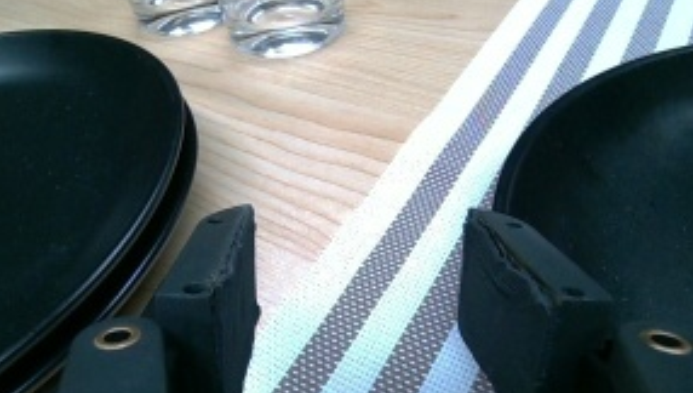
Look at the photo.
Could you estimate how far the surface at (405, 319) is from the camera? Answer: Maybe 0.153 m.
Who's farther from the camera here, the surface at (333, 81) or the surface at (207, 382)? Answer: The surface at (333, 81) is deeper.
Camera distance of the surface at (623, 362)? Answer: Depth: 0.066 m.
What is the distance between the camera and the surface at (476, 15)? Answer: I'd estimate 0.290 m.
